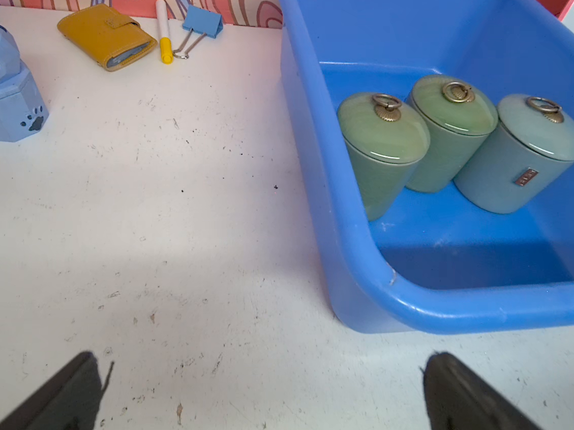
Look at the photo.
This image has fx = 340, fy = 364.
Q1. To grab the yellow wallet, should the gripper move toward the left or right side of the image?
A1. left

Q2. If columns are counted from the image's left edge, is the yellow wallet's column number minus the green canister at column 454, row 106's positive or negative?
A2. negative

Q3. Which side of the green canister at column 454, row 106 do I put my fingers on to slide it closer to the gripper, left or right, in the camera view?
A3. right

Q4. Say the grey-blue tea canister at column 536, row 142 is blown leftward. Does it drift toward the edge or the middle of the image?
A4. the middle

